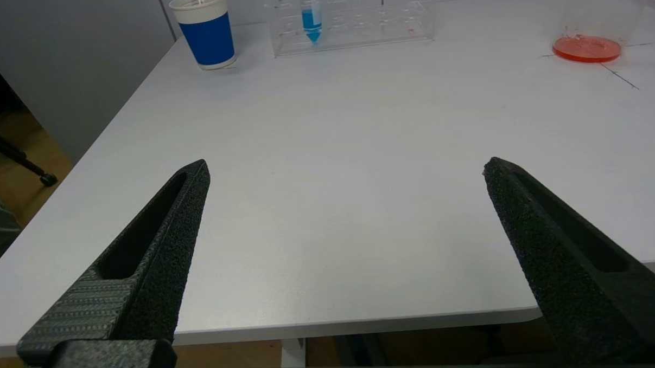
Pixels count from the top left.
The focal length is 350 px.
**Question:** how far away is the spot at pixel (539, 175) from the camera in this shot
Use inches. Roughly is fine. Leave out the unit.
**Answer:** 11

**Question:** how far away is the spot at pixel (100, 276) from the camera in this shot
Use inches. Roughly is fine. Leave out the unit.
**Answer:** 3

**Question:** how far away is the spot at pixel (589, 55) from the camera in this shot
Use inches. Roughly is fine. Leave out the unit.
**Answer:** 16

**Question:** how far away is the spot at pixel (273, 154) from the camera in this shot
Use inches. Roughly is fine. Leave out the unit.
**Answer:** 14

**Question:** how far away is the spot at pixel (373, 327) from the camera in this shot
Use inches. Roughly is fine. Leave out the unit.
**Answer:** 9

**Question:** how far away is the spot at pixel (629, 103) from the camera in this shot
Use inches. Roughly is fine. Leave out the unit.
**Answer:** 13

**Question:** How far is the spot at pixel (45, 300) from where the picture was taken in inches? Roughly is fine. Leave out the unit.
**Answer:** 10

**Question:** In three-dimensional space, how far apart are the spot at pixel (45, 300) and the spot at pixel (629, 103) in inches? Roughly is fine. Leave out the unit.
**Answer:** 21

